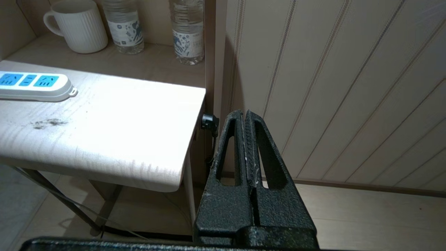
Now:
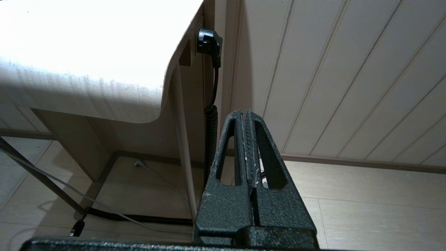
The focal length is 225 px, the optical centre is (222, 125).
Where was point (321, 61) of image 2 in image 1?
[301, 110]
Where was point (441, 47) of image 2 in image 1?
[394, 105]
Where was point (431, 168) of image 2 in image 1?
[401, 191]
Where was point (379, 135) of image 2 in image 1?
[354, 165]
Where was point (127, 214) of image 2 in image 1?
[135, 231]
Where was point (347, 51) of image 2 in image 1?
[322, 103]
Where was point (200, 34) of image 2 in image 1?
[203, 118]
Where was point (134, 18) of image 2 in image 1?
[159, 117]
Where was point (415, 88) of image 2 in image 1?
[378, 131]
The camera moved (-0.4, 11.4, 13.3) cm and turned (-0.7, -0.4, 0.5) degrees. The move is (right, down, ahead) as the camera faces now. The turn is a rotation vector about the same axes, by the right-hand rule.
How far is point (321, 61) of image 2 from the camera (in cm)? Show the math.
Same point in image 1: (301, 110)
Lens distortion: small
Without the rotation = (301, 110) rotated by (0.7, 0.4, -0.5) degrees = (303, 106)
Shift in y = 106 - 61 = 45 px
Pixels from centre = 106 - 125 = -19 px
Depth = (focal length × move down - pixels from centre × move ahead) / shift = (225 × 11.4 - (-19) × 13.3) / 45 = (2565 - (-252.7)) / 45 = 2817.7 / 45 = 62.6 cm
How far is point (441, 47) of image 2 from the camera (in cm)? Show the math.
Same point in image 1: (394, 105)
Lens distortion: small
Without the rotation = (394, 105) rotated by (0.7, 0.4, -0.5) degrees = (397, 101)
Shift in y = 101 - 47 = 54 px
Pixels from centre = 101 - 125 = -24 px
Depth = (focal length × move down - pixels from centre × move ahead) / shift = (225 × 11.4 - (-24) × 13.3) / 54 = (2565 - (-319.2)) / 54 = 2884.2 / 54 = 53.4 cm
